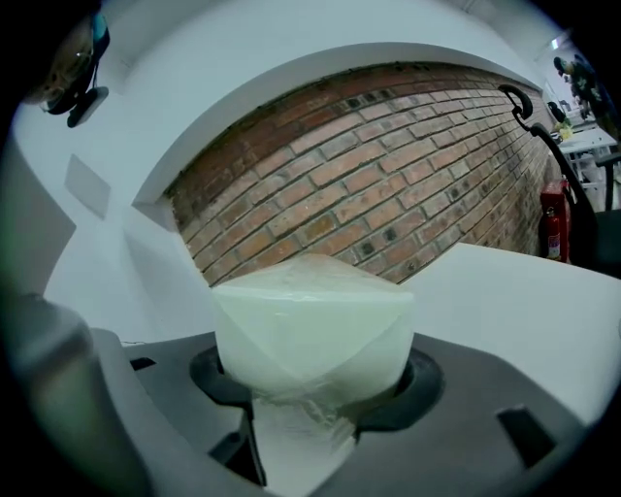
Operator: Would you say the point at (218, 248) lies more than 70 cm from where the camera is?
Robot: no
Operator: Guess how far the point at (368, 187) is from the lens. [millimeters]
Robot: It's roughly 398 mm from the lens.
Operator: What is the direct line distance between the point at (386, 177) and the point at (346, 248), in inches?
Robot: Around 10.0 in, point to point.
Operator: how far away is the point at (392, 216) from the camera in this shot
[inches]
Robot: Estimated at 15.8 in.
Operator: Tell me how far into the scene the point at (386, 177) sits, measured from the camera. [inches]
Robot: Roughly 15.3 in from the viewpoint.
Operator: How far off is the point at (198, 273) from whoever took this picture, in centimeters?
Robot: Looks like 45.4 cm.
